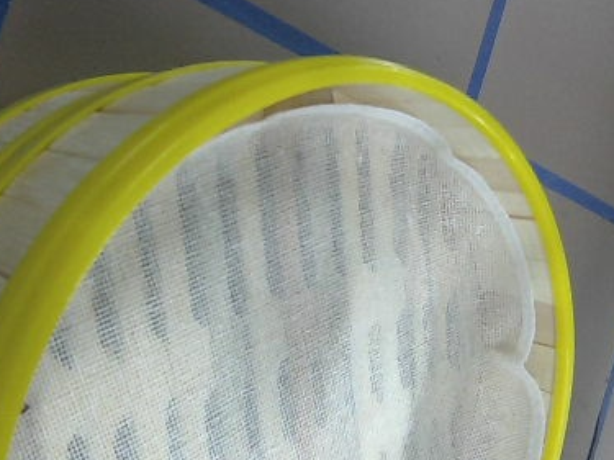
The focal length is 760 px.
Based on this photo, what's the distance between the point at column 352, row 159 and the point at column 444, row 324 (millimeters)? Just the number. 83
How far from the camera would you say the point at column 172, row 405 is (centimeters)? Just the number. 21.9
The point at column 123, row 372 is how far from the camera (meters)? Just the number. 0.207
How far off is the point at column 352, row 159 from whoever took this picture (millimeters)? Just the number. 246
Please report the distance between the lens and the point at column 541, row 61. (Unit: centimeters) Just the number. 44.6
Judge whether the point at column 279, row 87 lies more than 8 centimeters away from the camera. yes
